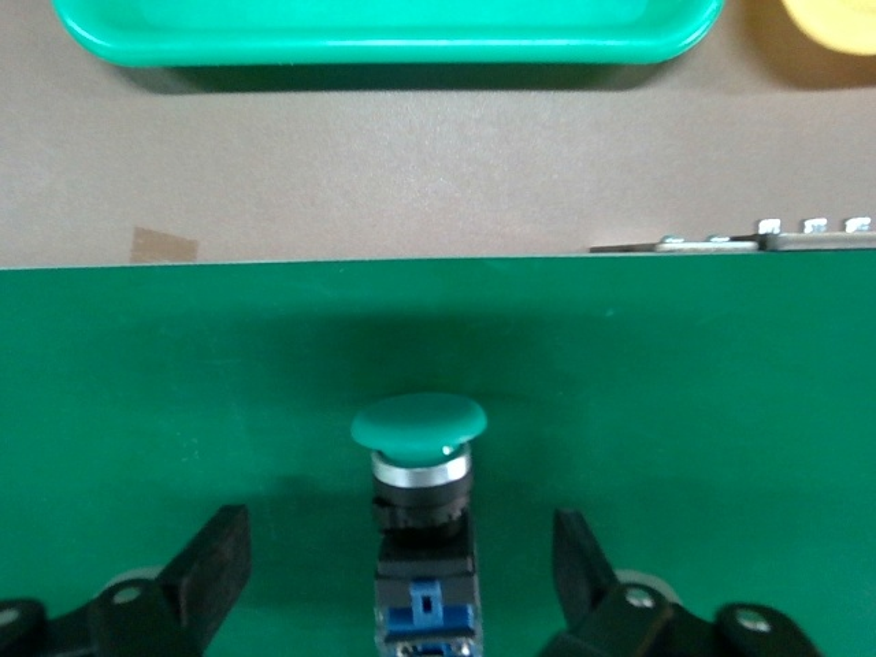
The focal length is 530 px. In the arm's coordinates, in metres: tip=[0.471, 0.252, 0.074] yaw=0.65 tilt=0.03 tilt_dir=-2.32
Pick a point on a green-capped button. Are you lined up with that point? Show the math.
Green-capped button: at (418, 430)
Where the gripper would land: (406, 523)
Gap right in the picture ≈ 0.005 m
Gap up in the picture ≈ 0.035 m
Picture right, in the arm's axes = (cos(yaw), sin(yaw)) = (cos(0.65), sin(0.65)) = (0.796, 0.605)
Picture up, in the arm's axes = (-sin(yaw), cos(yaw)) = (-0.605, 0.796)
Move = gap right * picture right + gap up * picture up = 0.005 * (0.796, 0.605) + 0.035 * (-0.605, 0.796) = (-0.017, 0.031) m
New position = tip + move = (0.471, 0.252) + (-0.017, 0.031) = (0.454, 0.283) m
Distance to move = sqrt((-0.017)^2 + 0.031^2) = 0.035 m
Lined up (within 0.02 m)? 0.035 >= 0.02, so no
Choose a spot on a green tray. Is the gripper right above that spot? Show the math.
Green tray: at (132, 33)
Where the gripper would land: (406, 523)
Gap right in the picture ≈ -0.109 m
Gap up in the picture ≈ 0.171 m
Picture right, in the arm's axes = (cos(yaw), sin(yaw)) = (cos(0.65), sin(0.65)) = (0.796, 0.605)
Picture up, in the arm's axes = (-sin(yaw), cos(yaw)) = (-0.605, 0.796)
Move = gap right * picture right + gap up * picture up = -0.109 * (0.796, 0.605) + 0.171 * (-0.605, 0.796) = (-0.190, 0.070) m
New position = tip + move = (0.471, 0.252) + (-0.190, 0.070) = (0.281, 0.322) m
Distance to move = sqrt((-0.190)^2 + 0.070^2) = 0.202 m
Lined up (within 0.02 m)? 0.202 >= 0.02, so no
